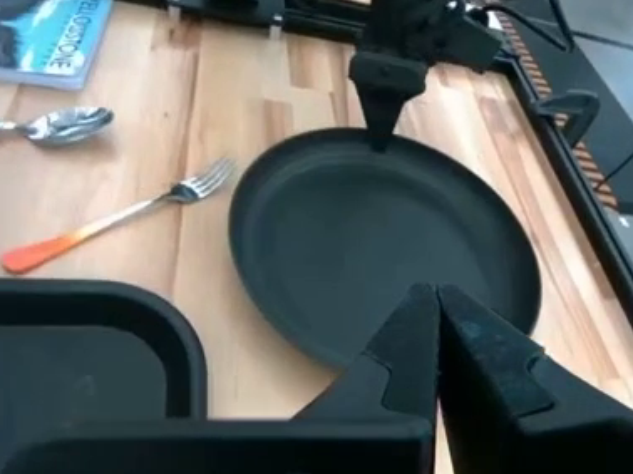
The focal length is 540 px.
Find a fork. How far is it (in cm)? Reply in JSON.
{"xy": [196, 188], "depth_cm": 43.6}
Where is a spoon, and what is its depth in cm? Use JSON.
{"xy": [69, 124], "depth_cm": 43.0}
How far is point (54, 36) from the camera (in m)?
0.493
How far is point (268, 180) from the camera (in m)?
0.443
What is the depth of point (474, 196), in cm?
51.1
